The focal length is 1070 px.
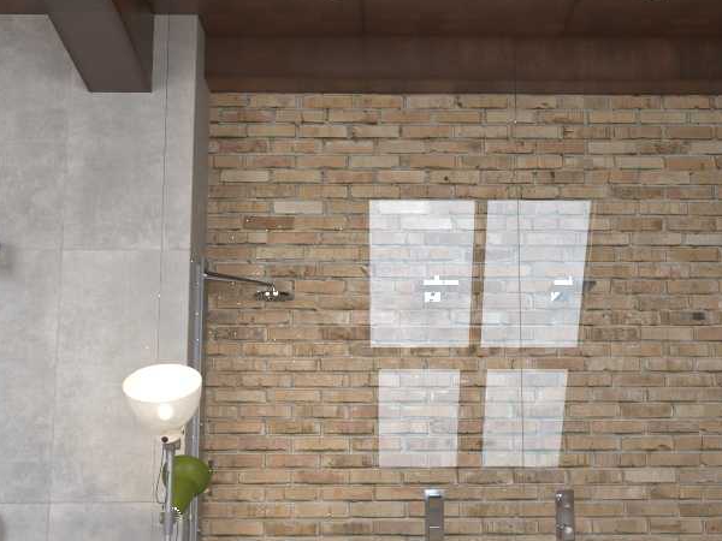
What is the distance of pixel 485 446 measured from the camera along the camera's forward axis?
13.3 feet

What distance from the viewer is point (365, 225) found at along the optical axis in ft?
13.9

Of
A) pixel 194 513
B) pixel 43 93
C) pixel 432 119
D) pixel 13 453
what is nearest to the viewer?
pixel 194 513

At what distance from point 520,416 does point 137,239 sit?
195cm

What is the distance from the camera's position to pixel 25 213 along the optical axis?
16.2ft

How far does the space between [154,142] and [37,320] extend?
38.0 inches

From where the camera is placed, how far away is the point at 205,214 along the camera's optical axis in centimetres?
427

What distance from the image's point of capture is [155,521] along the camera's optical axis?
13.2 ft

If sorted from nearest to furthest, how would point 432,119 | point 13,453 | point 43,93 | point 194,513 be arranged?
point 194,513, point 432,119, point 13,453, point 43,93

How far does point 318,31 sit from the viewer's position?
14.5 ft

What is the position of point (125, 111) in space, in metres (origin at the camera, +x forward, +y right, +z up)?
(5.03, -1.09, 0.73)

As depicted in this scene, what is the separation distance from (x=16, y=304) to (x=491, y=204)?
2188mm

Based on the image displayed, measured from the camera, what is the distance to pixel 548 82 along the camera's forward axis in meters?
4.35

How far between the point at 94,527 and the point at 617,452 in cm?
227

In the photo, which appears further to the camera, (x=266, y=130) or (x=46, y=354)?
(x=46, y=354)

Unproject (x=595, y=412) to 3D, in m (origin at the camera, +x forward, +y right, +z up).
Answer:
(4.07, 0.91, -0.55)

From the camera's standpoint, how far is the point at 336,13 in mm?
4431

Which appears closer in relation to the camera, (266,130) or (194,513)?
(194,513)

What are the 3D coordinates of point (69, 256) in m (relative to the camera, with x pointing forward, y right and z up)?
(4.89, -1.31, 0.06)

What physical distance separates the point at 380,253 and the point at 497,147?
64cm

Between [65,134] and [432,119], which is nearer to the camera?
[432,119]

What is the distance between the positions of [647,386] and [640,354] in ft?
0.43

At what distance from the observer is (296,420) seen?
4.09m
